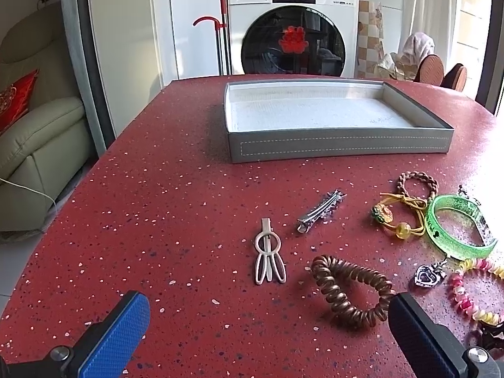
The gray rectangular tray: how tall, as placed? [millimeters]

36

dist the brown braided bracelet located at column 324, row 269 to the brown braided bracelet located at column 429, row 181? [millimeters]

185

